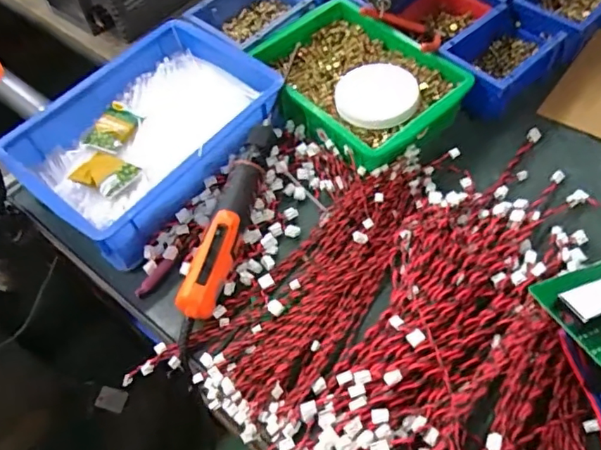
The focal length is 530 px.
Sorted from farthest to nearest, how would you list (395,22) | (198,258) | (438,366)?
(395,22)
(198,258)
(438,366)

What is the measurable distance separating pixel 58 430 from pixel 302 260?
37.91 inches

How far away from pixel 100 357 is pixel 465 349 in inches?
40.64

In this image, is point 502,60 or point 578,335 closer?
point 578,335

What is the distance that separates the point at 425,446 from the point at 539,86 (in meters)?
0.506

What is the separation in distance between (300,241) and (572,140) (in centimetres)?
37.2

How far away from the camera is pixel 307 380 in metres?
0.515

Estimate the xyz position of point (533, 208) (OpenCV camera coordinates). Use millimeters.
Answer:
(267, -19, 601)

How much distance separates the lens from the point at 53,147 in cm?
64.7

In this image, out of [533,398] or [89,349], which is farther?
[89,349]

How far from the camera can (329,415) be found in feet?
1.584

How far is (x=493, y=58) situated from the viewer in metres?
0.740

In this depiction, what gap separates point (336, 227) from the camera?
1.975ft

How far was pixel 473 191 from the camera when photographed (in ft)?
2.030

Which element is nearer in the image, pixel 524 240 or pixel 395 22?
pixel 524 240

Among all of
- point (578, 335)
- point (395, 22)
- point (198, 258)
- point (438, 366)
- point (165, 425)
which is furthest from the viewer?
point (165, 425)

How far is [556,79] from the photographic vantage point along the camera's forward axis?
0.726 m

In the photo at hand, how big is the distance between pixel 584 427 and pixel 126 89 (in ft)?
2.117

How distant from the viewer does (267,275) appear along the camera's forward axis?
57.5cm

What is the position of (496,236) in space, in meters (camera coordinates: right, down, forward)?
(0.215, 0.013, 0.576)

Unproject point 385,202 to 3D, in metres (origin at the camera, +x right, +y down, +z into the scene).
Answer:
(0.098, -0.026, 0.606)

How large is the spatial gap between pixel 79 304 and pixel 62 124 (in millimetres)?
741

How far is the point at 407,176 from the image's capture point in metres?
0.626
